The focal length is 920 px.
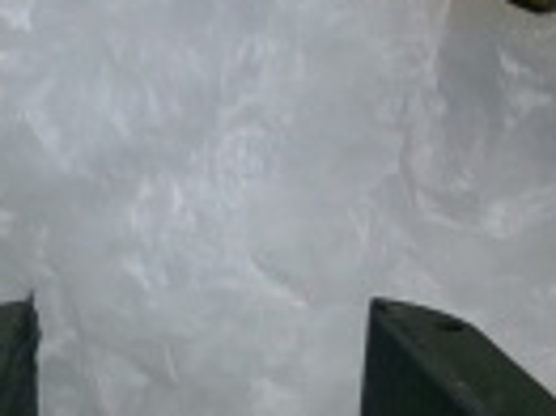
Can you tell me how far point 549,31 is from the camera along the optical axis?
28.2 centimetres

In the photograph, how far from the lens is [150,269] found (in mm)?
207

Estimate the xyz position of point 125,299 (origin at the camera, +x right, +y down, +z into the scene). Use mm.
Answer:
(-34, 20, 201)

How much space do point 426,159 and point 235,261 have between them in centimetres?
6.1

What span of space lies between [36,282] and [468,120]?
0.122m

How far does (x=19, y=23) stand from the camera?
249mm

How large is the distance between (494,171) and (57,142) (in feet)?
0.360

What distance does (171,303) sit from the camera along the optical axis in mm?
202

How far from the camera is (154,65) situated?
0.247 meters

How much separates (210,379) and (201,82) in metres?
0.088

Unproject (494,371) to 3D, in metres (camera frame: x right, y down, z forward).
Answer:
(0.020, 0.015, 0.089)

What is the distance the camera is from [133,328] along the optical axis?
0.196 metres

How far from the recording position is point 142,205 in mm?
218

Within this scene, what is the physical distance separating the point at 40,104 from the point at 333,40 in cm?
8.4

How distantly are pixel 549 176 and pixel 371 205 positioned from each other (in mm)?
49

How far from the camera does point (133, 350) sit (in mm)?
193

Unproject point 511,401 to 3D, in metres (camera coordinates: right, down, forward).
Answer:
(0.020, 0.017, 0.083)

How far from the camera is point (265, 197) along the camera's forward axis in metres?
0.227
